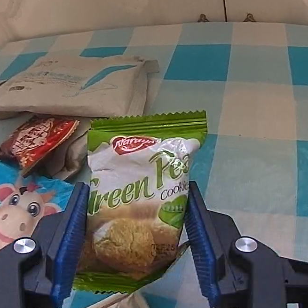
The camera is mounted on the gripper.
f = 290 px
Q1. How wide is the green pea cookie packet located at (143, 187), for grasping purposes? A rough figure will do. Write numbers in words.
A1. four centimetres

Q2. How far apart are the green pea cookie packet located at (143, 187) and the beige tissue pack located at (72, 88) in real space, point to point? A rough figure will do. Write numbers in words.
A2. fourteen centimetres

